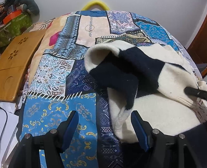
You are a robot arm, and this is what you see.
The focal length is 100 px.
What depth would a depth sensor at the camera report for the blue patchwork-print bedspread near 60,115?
18.3 cm
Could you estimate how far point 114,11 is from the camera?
52.8 cm
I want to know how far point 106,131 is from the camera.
14.3 cm
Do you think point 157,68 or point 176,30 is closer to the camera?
point 157,68
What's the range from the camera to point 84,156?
12.1 cm
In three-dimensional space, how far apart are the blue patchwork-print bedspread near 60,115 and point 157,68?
23.1 cm
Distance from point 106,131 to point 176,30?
217.1 cm
